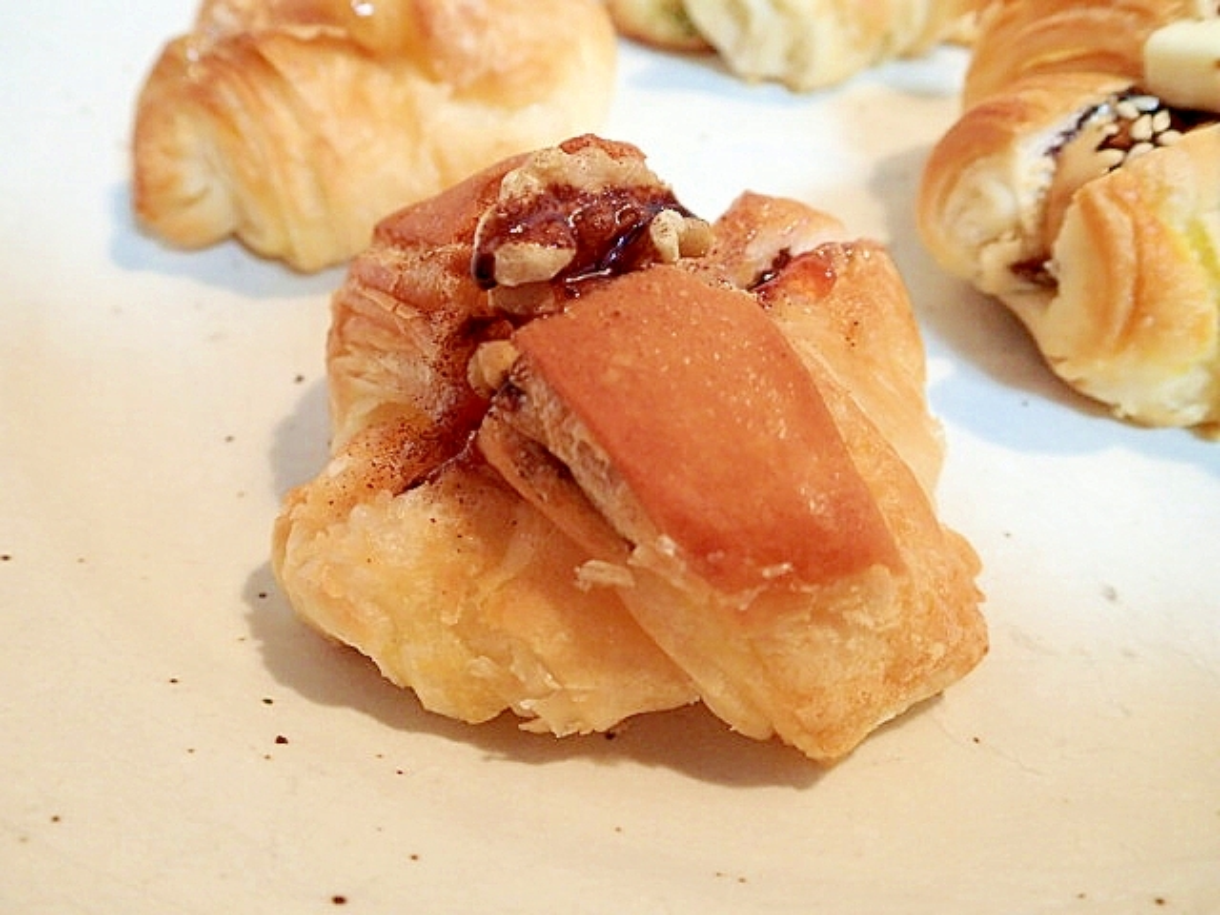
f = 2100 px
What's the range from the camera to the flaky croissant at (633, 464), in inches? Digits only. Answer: 8.0
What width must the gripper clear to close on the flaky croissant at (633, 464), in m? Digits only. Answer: 0.070
